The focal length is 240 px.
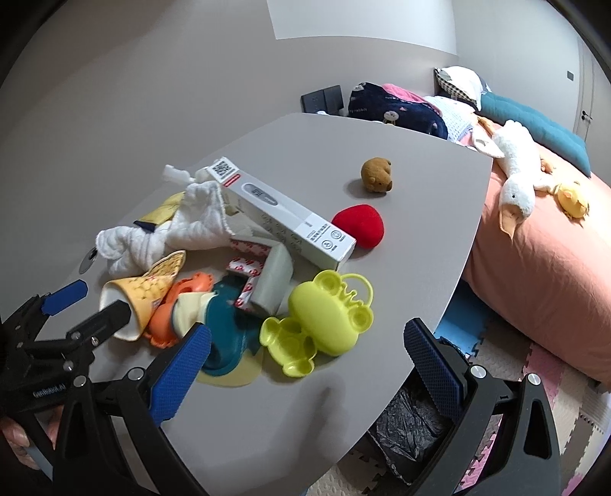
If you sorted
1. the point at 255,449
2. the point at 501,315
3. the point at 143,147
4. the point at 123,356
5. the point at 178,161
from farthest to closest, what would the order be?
the point at 501,315, the point at 178,161, the point at 143,147, the point at 123,356, the point at 255,449

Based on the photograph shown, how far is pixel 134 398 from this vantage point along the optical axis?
0.049 metres

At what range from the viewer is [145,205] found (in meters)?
0.358

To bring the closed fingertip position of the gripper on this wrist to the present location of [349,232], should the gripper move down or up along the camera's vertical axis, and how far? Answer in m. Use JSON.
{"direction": "up", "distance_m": 0.058}

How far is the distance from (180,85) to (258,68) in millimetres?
192

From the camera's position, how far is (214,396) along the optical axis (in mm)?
142

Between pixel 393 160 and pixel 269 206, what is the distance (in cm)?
21.0

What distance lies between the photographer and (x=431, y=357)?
78 mm

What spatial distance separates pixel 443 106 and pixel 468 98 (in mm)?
731

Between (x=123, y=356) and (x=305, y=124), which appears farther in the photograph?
(x=305, y=124)

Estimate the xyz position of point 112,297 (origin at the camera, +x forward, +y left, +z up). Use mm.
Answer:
(142, 160, -33)

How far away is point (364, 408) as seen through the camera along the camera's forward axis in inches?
4.94

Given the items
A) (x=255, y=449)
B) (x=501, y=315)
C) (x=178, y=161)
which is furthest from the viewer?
(x=501, y=315)

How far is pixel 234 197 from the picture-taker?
0.709 feet

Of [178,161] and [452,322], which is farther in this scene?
[452,322]

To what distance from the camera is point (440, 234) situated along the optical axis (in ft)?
0.672

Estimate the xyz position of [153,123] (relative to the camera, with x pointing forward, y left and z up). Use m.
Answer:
(0.318, 0.288, 0.252)

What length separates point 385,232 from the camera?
0.218 metres

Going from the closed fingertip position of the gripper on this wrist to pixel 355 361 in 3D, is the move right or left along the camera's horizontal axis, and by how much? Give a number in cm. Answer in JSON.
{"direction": "right", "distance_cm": 3.2}

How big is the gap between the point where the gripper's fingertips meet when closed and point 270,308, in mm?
41

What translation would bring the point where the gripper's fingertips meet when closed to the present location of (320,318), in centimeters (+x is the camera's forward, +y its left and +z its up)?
(1.2, -0.7, -0.1)

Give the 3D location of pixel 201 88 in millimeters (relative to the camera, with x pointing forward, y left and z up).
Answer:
(348, 212, 342)

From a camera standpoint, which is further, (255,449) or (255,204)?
(255,204)

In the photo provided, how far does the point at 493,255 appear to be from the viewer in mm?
627

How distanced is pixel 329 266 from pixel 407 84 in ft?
4.139

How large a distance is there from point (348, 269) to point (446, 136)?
1.897 ft

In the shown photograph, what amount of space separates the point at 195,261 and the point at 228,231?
0.223ft
